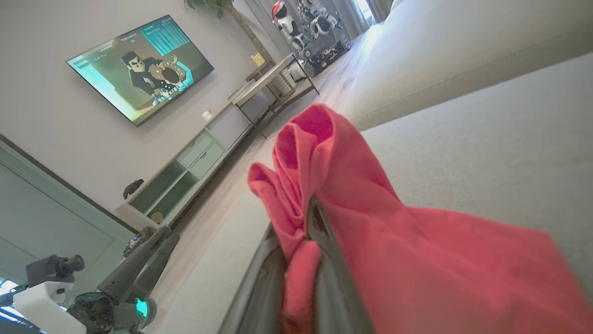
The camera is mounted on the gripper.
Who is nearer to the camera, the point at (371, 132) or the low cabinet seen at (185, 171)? The point at (371, 132)
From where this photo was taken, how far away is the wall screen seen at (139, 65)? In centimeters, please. 217.6 centimeters
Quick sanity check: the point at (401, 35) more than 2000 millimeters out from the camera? No
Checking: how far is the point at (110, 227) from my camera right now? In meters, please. 2.085 meters
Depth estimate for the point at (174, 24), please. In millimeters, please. 2468 millimeters
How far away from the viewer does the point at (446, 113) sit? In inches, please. 12.5 inches
